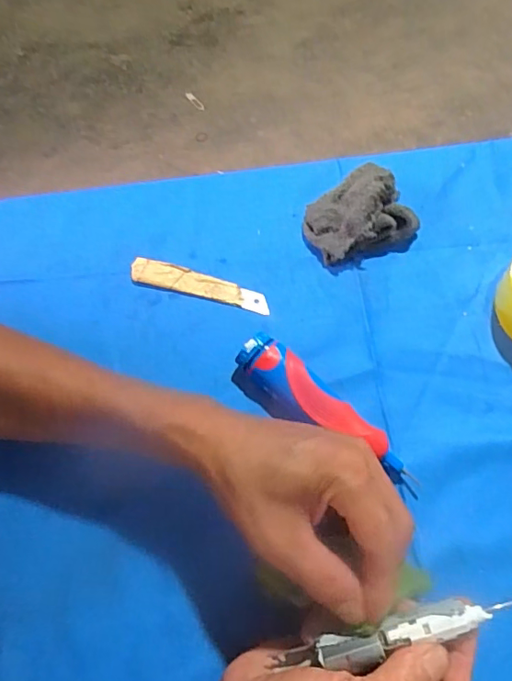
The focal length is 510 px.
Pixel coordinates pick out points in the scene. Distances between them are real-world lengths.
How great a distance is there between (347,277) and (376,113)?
1.178 meters

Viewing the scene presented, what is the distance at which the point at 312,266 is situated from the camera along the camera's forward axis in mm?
453

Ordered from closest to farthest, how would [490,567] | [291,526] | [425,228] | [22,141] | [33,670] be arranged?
[291,526] → [33,670] → [490,567] → [425,228] → [22,141]

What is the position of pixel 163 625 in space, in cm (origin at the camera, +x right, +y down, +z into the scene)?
(-6.0, 18.4, 33.0)

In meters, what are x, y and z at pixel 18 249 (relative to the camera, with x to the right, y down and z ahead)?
(-0.209, -0.081, 0.452)

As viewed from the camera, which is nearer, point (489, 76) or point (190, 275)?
point (190, 275)

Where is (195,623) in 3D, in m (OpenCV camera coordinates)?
(-0.039, 0.183, 0.330)

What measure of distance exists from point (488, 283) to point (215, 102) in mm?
1170

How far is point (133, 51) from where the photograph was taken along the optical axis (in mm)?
1503

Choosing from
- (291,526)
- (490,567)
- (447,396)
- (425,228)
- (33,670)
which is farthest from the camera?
(425,228)

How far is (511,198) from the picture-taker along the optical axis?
489mm

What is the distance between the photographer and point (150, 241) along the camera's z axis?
1.490 feet

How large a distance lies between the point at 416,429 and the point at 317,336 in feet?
0.350

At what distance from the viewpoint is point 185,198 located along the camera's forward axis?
47.7 centimetres

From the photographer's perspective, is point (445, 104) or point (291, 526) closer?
point (291, 526)

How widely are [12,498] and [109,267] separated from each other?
198 millimetres

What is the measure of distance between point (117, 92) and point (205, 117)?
275 mm

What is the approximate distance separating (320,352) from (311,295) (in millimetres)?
55

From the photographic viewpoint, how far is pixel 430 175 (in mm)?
490

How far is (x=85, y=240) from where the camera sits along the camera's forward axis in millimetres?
453

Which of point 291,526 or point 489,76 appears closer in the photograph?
point 291,526

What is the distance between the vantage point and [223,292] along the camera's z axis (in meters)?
0.434

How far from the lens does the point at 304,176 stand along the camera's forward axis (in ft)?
1.605
